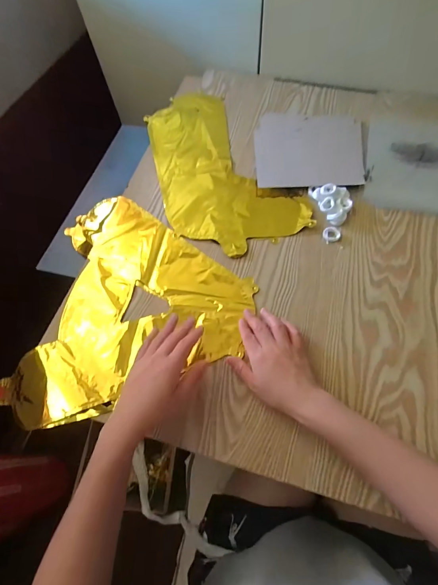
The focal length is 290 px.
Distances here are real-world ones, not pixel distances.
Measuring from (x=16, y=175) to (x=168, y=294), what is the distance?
697 millimetres

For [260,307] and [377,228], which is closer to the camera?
[260,307]

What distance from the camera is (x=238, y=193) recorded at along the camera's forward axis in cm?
55.6

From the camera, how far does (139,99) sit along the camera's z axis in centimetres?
93.8

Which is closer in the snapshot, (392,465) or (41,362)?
(392,465)

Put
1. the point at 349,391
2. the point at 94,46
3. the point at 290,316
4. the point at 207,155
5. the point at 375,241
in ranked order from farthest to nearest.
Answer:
the point at 94,46
the point at 207,155
the point at 375,241
the point at 290,316
the point at 349,391

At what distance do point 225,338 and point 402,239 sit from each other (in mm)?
342

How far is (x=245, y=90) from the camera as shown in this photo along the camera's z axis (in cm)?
70.4

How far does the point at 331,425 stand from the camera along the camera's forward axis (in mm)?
318

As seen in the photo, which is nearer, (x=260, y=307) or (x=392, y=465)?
(x=392, y=465)

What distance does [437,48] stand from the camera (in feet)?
2.17

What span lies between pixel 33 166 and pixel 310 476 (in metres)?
1.02

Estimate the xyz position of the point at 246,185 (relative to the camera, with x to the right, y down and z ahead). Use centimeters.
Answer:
(5.4, -20.6, 56.5)

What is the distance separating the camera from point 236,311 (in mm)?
442

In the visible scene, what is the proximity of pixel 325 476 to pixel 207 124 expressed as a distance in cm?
67.5

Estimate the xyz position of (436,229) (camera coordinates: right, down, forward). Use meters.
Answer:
(0.369, -0.107, 0.497)

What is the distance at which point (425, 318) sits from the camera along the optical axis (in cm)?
42.8

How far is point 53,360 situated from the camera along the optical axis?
42.2cm

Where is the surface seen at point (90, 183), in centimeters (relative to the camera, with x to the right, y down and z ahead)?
(-27.2, -23.1, 61.8)

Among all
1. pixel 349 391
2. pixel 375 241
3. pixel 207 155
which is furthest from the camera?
pixel 207 155

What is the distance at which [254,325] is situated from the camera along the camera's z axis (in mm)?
401

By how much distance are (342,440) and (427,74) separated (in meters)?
0.86

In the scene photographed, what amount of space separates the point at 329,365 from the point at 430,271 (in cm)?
23.4
